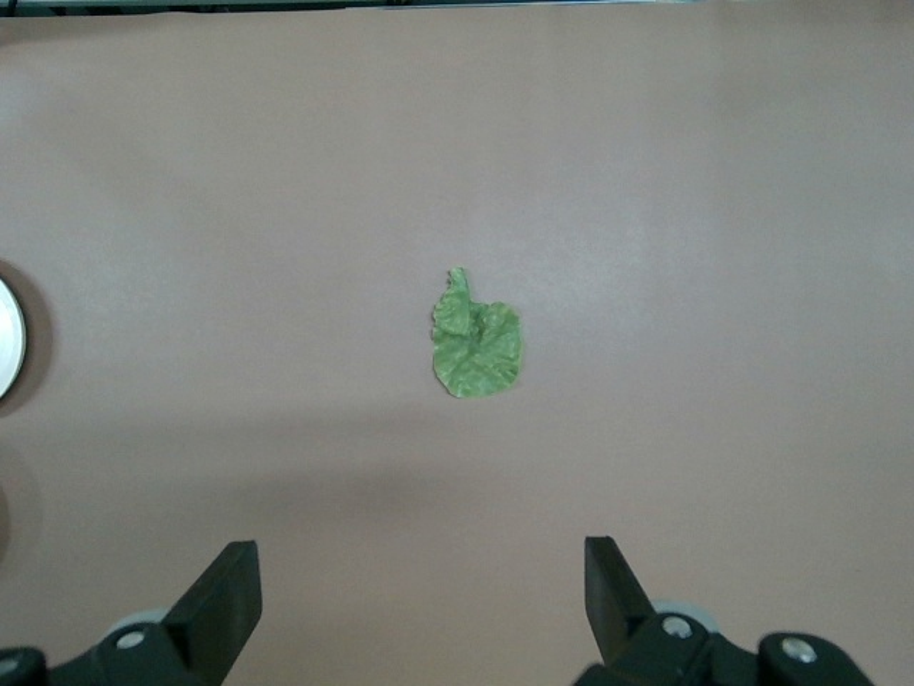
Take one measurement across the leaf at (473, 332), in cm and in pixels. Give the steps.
True size ≈ 9.9 cm
Edges: (433, 332), (520, 332)
Apparent size = 520 - 433 = 87 px
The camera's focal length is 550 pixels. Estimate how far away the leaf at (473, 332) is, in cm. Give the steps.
Distance from the camera = focal length * true size / apparent size = 550 * 9.9 / 87 = 62.6 cm
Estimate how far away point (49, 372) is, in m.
0.638
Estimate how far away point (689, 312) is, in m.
0.630
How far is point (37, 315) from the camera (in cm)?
63.7
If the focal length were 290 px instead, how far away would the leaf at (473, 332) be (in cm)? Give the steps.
Distance from the camera = focal length * true size / apparent size = 290 * 9.9 / 87 = 33.0 cm
